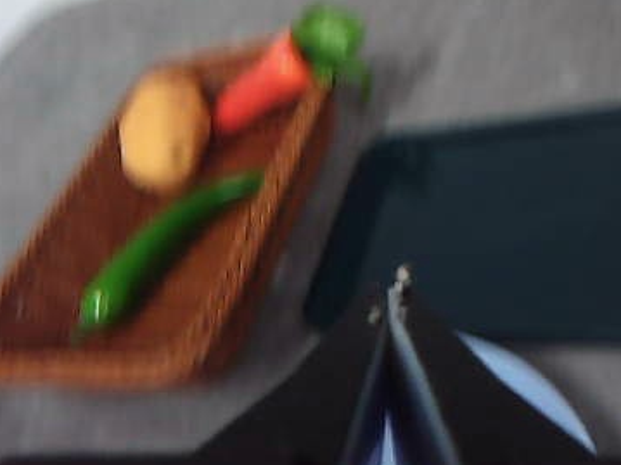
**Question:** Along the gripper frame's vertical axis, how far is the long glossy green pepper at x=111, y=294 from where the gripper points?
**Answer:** 18.5cm down

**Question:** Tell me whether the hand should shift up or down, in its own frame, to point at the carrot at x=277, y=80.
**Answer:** down

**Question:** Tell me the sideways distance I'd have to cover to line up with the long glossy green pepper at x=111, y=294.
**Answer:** 17.2cm left

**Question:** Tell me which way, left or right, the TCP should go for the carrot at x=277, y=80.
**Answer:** left

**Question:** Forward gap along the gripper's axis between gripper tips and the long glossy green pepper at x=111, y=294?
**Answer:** 31.7cm

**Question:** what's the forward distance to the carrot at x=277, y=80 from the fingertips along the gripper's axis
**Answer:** 41.4cm

